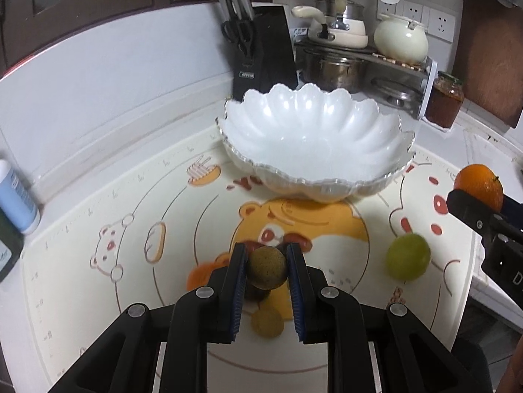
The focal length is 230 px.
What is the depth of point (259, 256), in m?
0.109
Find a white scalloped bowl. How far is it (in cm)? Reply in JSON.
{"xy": [325, 146], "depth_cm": 36.2}
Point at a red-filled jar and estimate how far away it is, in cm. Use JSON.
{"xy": [447, 96], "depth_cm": 39.9}
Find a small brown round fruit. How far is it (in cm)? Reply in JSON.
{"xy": [266, 265], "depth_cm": 10.7}
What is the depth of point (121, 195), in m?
0.287
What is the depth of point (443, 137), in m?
0.427
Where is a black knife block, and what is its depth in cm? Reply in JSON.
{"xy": [272, 65], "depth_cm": 45.1}
